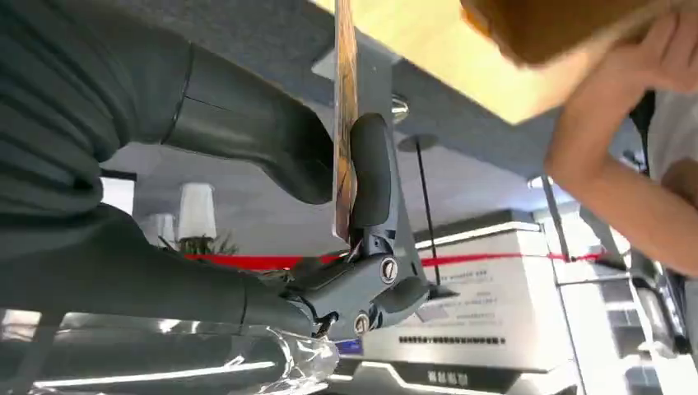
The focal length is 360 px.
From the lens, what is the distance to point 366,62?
4.690 feet

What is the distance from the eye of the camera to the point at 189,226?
2.766m

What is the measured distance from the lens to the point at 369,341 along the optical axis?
6.369 metres
